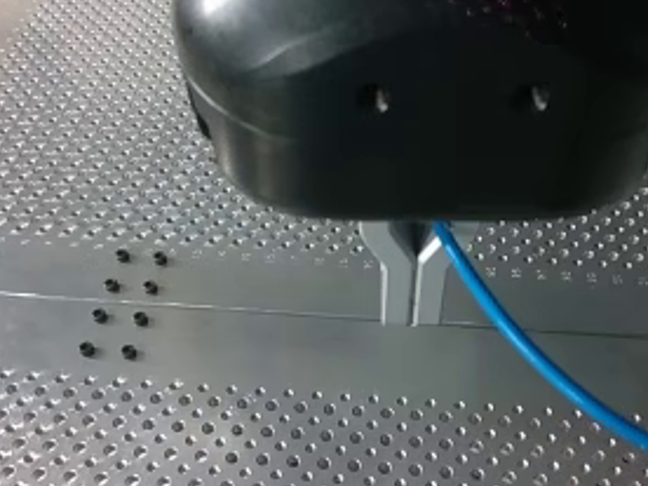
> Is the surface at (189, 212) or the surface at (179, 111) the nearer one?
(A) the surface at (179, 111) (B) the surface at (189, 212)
(B)
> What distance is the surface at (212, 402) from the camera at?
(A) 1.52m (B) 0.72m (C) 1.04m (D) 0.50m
(D)
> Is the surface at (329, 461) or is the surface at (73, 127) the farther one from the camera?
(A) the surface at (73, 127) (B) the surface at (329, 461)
(A)
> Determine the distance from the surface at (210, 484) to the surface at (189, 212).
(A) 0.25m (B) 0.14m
(A)
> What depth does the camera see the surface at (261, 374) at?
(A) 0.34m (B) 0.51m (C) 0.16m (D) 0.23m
(B)
